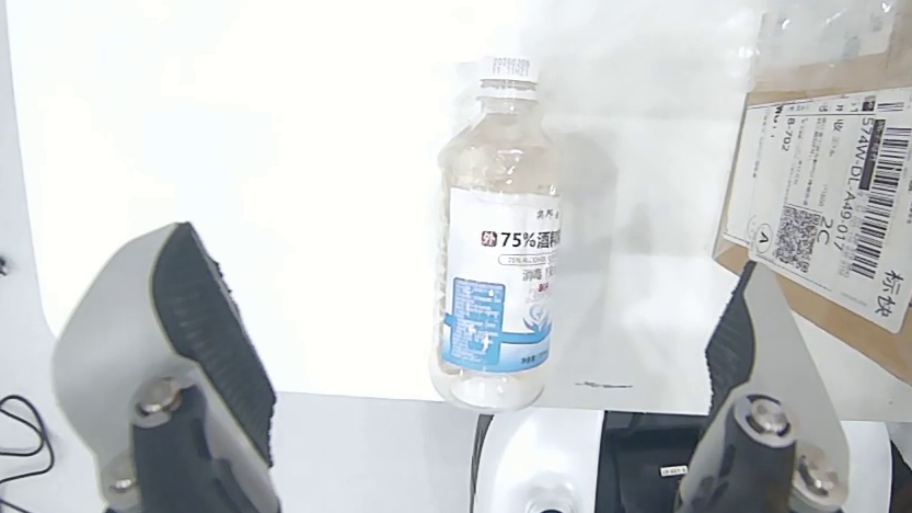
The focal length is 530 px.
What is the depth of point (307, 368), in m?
0.337
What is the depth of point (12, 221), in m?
0.918
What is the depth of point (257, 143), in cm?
30.0
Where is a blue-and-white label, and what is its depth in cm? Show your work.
Position in the image: (500, 250)
Endpoints: (494, 372), (506, 194)
Apparent size = √((506 − 494)² + (372 − 194)²) = 178 px
Physical size ≈ 8.8 cm
Distance = focal length × physical size ÷ apparent size = 530 × 8.8 ÷ 178 = 26.2 cm
